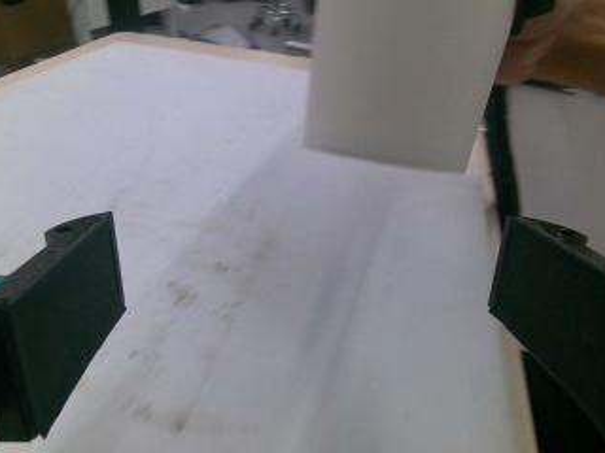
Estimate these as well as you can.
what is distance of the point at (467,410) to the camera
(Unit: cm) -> 19.7 centimetres
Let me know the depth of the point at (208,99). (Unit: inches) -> 17.9 inches
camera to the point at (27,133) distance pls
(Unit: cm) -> 35.3 centimetres
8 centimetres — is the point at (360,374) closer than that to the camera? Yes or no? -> no
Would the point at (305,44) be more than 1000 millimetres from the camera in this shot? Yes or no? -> yes
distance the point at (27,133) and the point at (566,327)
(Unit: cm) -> 42.0 centimetres
